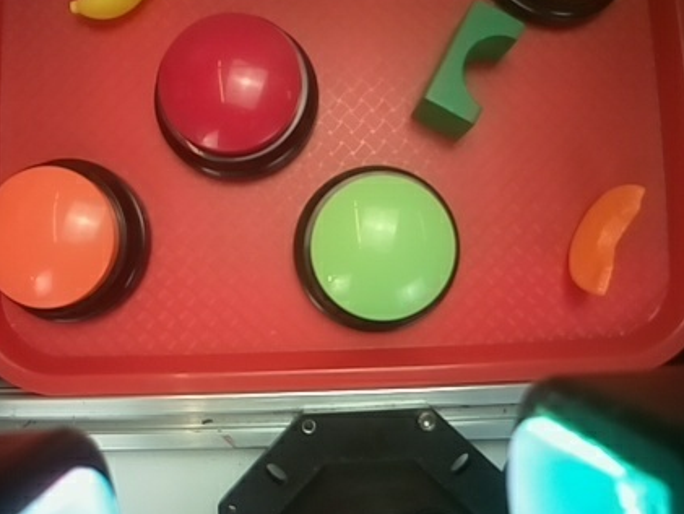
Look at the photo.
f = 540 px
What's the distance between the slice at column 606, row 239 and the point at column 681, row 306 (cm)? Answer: Straight line: 6.1 centimetres.
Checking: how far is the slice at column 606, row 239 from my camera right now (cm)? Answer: Depth: 28.0 centimetres.
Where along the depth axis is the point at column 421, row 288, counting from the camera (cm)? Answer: The depth is 26.2 centimetres.
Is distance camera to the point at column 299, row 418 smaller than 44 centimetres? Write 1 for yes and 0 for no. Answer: 1
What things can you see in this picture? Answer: I can see a red tray with red, orange and green push buttons, a green block, an orange curved piece, part of a yellow object and parts of a gripper.
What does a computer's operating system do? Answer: It manages the hardware and runs programs.
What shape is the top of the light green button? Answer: It is a round, smooth dome.
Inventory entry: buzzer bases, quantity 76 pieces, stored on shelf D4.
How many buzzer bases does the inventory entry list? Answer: 76 pieces
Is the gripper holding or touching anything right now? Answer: No, the gripper doesn't appear to be holding or touching anything.
